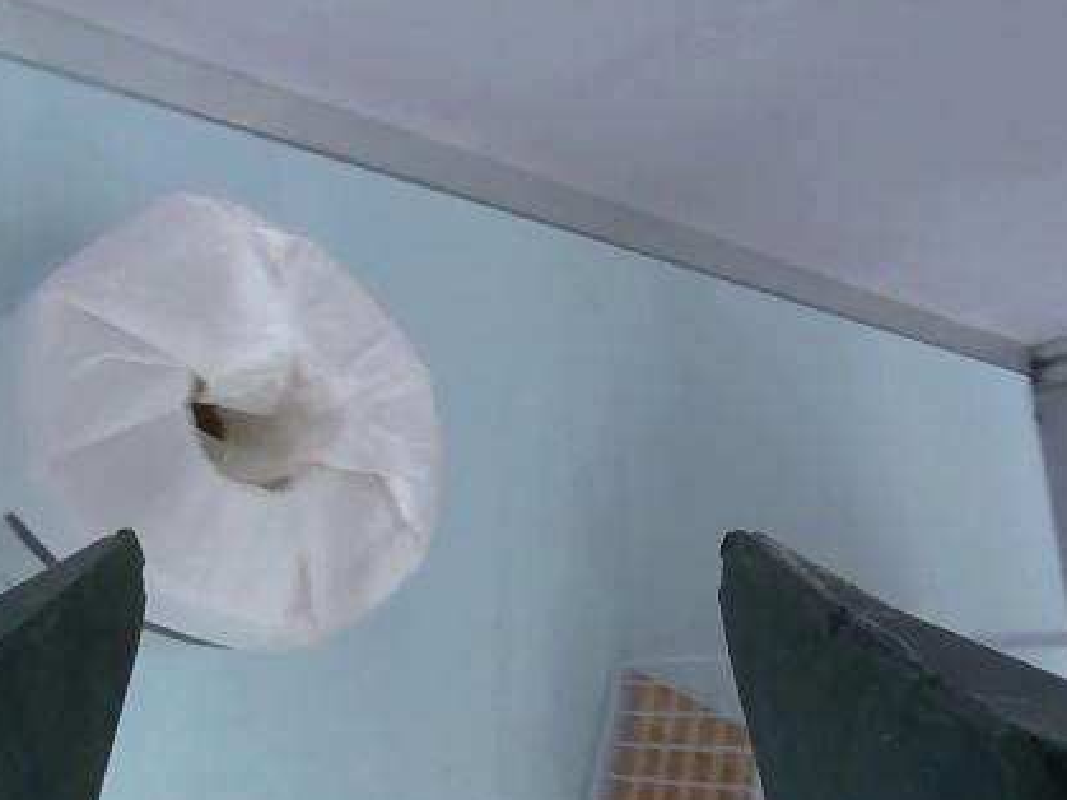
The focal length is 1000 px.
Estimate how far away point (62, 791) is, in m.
0.117
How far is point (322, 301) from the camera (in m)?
0.248
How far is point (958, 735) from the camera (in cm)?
8.1
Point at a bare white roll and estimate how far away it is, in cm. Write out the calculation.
Position in the image: (281, 526)
Edges: (147, 609), (267, 224)
Apparent span = sqrt((267 - 147)^2 + (609 - 224)^2) = 403 px
Real span: about 9.5 cm
Distance = focal length * real span / apparent span = 1000 * 9.5 / 403 = 23.6 cm
